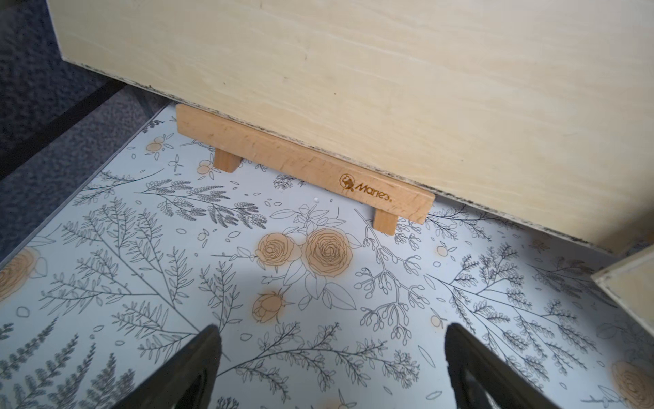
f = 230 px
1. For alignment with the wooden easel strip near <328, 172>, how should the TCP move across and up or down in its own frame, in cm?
0.1 cm to the left, 3.5 cm up
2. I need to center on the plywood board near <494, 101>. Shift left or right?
Right
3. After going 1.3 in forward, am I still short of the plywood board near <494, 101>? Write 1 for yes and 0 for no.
1
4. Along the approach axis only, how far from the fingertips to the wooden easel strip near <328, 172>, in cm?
8.6 cm
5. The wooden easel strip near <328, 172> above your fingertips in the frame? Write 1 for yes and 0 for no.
1
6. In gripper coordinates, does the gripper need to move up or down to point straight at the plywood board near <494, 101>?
Up
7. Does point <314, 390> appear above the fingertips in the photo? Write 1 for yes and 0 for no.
0
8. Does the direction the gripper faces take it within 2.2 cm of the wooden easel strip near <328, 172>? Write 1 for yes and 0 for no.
0
